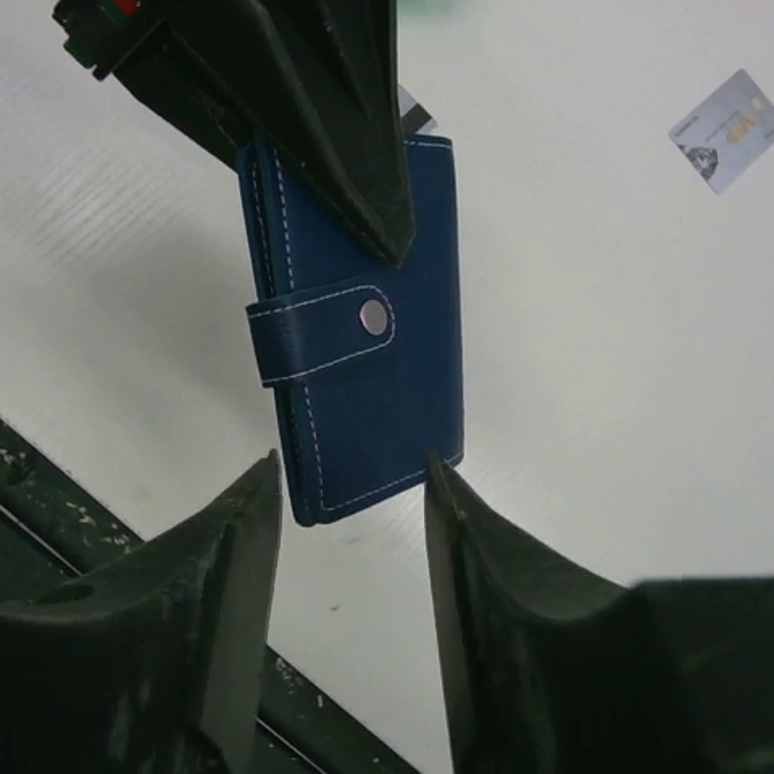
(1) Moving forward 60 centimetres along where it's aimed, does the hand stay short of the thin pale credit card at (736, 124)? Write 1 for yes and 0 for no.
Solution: 0
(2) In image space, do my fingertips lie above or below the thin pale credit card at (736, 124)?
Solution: below
